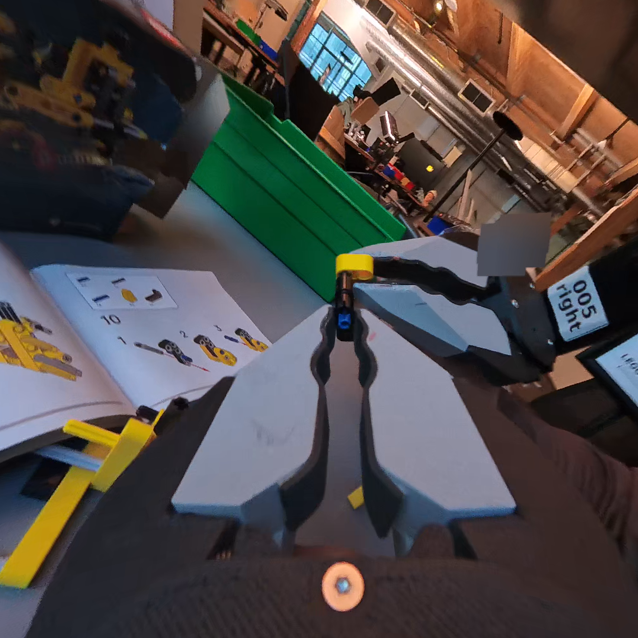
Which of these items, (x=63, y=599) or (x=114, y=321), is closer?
(x=63, y=599)

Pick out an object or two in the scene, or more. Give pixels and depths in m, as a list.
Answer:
- blue pin (344, 316): 0.133 m
- yellow partial model (79, 459): 0.127 m
- open instruction booklet (65, 342): 0.149 m
- green bin (291, 207): 0.383 m

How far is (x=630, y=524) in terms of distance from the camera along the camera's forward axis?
28.7 cm

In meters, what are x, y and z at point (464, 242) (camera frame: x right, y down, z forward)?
(0.084, -0.042, 0.194)

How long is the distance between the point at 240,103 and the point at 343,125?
3.405 metres

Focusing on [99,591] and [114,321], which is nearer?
[99,591]

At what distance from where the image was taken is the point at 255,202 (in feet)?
1.304

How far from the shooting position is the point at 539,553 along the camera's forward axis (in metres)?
0.052

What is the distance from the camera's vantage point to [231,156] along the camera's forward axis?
0.390 meters

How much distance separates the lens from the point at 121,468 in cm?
12.5

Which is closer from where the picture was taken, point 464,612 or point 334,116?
point 464,612

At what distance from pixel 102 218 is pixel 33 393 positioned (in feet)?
0.474

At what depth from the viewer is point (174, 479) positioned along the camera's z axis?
6.9cm

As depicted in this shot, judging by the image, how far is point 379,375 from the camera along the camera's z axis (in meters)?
0.093

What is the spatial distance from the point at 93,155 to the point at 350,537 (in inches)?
9.69

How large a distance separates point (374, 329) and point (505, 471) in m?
0.059

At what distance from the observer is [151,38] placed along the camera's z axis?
0.578 ft

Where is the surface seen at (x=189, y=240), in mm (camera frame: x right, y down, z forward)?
(-108, -66, 315)
